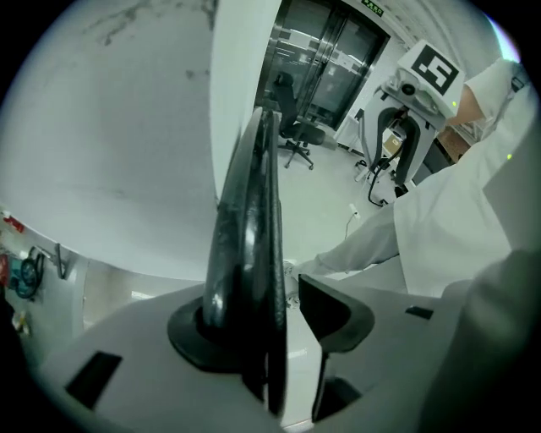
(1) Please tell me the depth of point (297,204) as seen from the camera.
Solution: Point (297,204) sits about 1380 millimeters away.
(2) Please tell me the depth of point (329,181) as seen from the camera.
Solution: Point (329,181) sits about 1748 millimeters away.
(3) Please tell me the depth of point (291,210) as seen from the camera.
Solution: Point (291,210) sits about 1317 millimeters away.
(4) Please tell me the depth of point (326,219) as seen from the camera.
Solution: Point (326,219) sits about 1388 millimeters away.
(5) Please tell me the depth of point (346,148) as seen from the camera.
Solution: Point (346,148) sits about 2581 millimeters away.
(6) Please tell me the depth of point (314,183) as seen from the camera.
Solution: Point (314,183) sits about 1634 millimeters away.
